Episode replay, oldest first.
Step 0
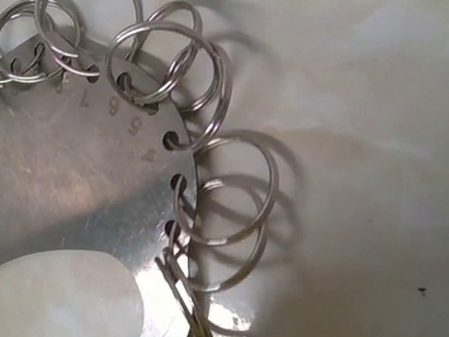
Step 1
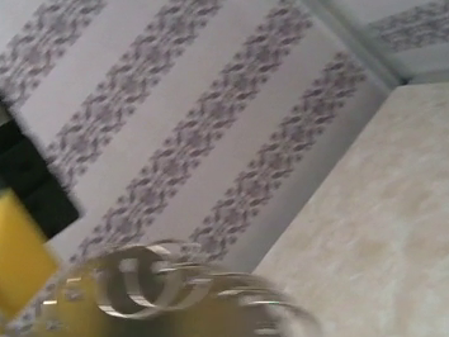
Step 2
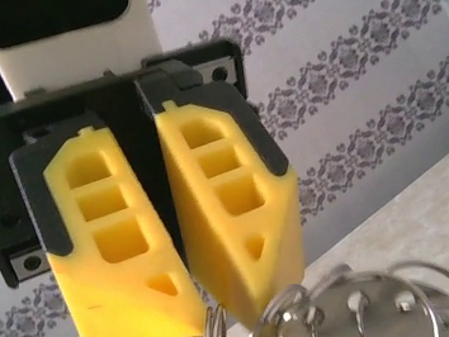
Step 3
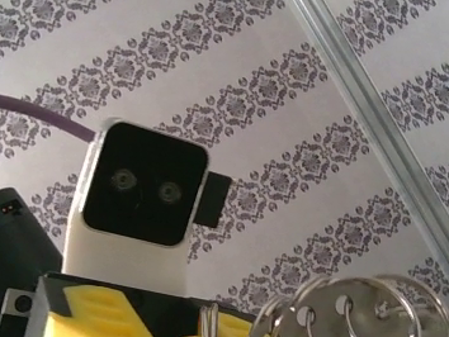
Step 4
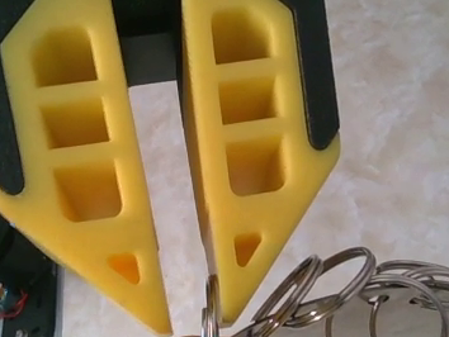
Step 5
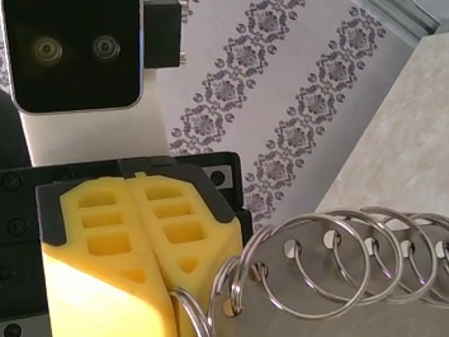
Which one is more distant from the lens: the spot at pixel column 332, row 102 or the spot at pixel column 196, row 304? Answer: The spot at pixel column 332, row 102 is the farther one.
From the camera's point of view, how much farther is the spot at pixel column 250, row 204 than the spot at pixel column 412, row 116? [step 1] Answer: Roughly 11.8cm.
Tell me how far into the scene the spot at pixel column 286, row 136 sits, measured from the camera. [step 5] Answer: About 77.4cm from the camera.
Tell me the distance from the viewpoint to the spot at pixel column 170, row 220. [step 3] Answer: Maybe 19.1cm.
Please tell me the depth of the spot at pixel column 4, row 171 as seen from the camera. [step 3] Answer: Around 71.7cm.
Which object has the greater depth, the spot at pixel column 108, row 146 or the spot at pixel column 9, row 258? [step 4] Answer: Looks like the spot at pixel column 9, row 258.
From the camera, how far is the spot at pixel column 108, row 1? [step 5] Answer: It's 15.9cm away.
